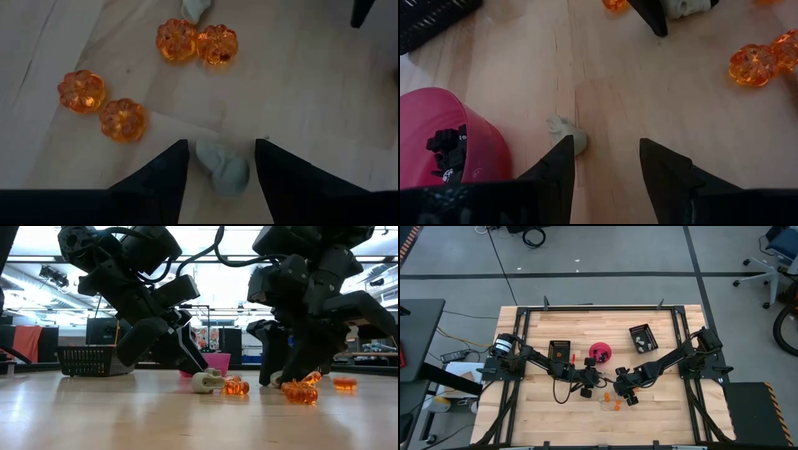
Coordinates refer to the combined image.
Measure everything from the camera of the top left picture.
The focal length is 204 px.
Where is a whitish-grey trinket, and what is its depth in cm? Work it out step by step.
Location: (222, 166)
Edges: (212, 141), (241, 193)
Size in pixels = √((241 − 212)² + (193 − 141)²) = 60 px
Physical size ≈ 2.9 cm
Distance = focal length × physical size ÷ size in pixels = 204 × 2.9 ÷ 60 = 9.9 cm
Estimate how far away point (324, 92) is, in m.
0.11
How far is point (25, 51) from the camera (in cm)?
11.5
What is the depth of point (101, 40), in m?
0.12
